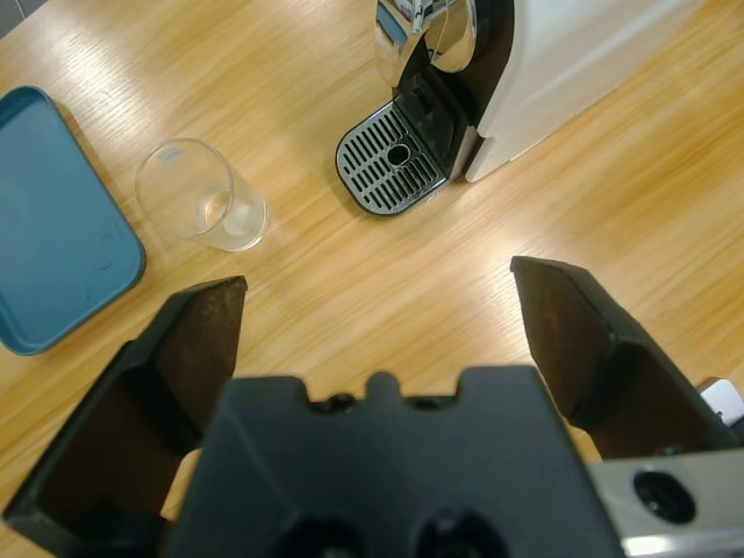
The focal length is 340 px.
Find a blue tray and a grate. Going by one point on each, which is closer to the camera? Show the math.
Blue tray: at (71, 250), depth ≈ 33.0 cm
Grate: at (386, 165), depth ≈ 29.7 cm
Depths: 29.7 < 33.0
Closer: grate
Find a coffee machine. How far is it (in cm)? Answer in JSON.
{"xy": [486, 76], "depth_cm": 16.7}
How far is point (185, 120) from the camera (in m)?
0.33
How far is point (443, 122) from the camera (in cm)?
23.0
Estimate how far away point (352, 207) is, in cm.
32.3
